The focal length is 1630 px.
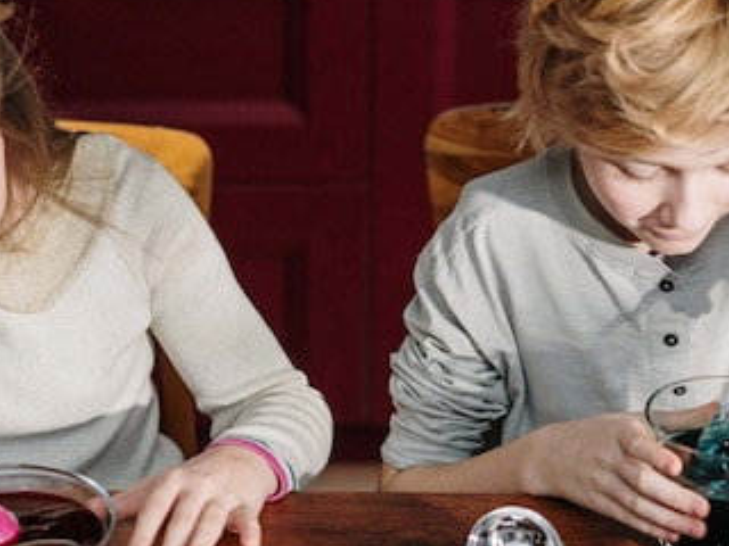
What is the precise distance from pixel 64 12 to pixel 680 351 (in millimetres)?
1315

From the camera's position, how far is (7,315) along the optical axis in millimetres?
1509

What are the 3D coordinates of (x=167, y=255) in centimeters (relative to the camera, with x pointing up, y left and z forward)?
(2, 18, 151)

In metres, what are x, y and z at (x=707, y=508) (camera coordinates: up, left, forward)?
(-0.16, -0.23, 1.07)

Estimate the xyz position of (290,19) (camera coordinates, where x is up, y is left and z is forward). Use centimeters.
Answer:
(38, 11, 248)

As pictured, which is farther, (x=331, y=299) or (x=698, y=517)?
(x=331, y=299)

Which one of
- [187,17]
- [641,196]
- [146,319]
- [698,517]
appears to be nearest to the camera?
[698,517]

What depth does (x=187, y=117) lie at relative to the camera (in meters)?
2.52

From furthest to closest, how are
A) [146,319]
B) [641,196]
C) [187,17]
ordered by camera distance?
1. [187,17]
2. [146,319]
3. [641,196]

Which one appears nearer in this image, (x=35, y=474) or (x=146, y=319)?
(x=35, y=474)

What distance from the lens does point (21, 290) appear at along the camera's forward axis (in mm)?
1506

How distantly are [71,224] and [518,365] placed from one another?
0.44 meters

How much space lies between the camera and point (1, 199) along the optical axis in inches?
53.9

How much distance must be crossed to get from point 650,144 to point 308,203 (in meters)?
1.38

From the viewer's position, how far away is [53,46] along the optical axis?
2487mm

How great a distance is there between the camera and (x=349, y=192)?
2.58 meters

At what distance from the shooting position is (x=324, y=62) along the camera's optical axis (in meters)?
2.49

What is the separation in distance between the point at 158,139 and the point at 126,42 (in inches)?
36.8

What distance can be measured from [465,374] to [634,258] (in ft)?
0.60

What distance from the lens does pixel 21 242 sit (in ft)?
4.91

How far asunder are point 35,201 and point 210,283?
0.18 m

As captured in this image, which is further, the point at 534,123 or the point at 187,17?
the point at 187,17

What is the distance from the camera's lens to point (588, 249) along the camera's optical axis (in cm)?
148
